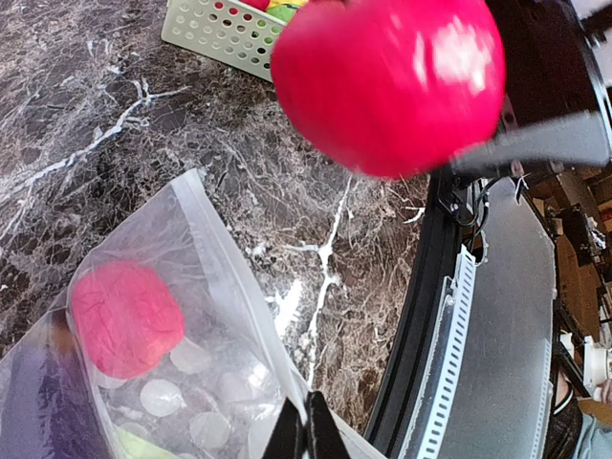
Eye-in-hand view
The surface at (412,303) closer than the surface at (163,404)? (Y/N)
N.
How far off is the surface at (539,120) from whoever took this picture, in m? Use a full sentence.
The distance from the camera to the surface at (539,120) is 0.111 meters.
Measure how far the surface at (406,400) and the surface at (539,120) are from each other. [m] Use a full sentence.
The distance from the surface at (406,400) to the surface at (539,120) is 0.292 meters.
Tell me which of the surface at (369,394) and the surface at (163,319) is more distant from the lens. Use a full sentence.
Between the surface at (163,319) and the surface at (369,394), the one that lies farther from the camera is the surface at (369,394).
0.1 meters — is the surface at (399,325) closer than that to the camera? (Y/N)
N.
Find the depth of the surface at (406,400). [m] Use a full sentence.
The estimated depth of the surface at (406,400) from the camera is 0.297 meters.
